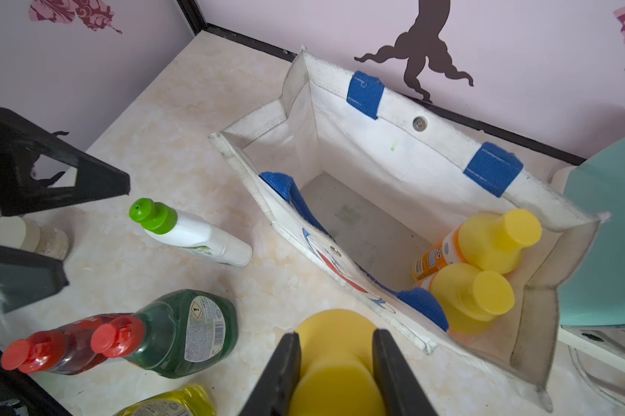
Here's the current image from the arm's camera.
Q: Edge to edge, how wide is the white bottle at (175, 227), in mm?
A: Approximately 42 mm.
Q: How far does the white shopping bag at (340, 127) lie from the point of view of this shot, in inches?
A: Approximately 13.1 in.
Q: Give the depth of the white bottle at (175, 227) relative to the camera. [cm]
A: Approximately 28.3 cm.
